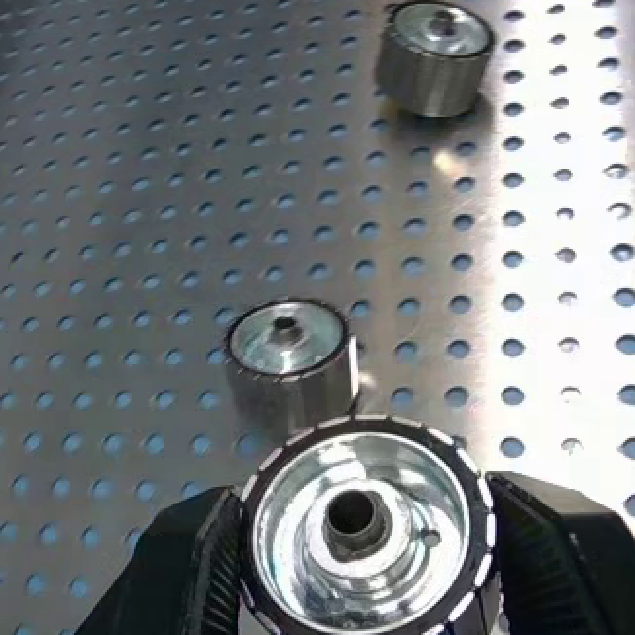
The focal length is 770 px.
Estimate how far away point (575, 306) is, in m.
0.219
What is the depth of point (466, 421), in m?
0.213
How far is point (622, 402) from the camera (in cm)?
20.3
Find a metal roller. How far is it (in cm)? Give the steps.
Location: (369, 569)
Opposite edges: (244, 557), (493, 557)
Apparent size = 493 − 244 = 249 px
True size ≈ 3.3 cm
Distance = focal length × true size / apparent size = 770 × 3.3 / 249 = 10.2 cm
